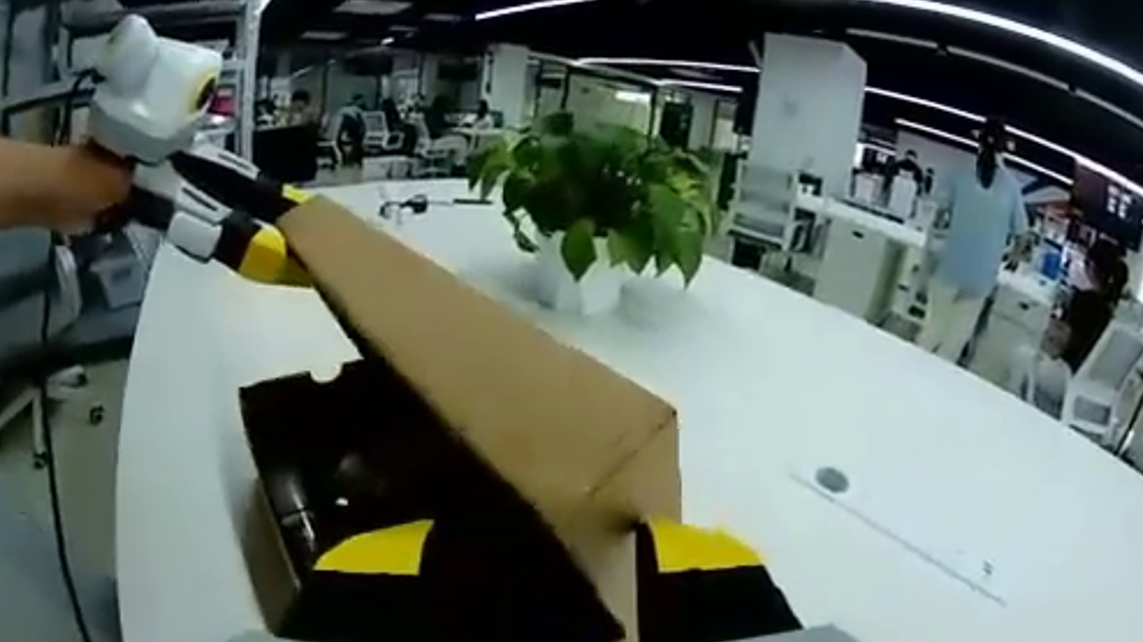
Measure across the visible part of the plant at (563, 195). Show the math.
Real span ≈ 37.3 cm
Opposite edges: (469, 174), (711, 228)
Apparent span = √((711 - 469)² + (228 - 174)²) = 248 px
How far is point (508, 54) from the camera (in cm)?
576.7
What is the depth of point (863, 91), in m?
4.297
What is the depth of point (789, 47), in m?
4.501
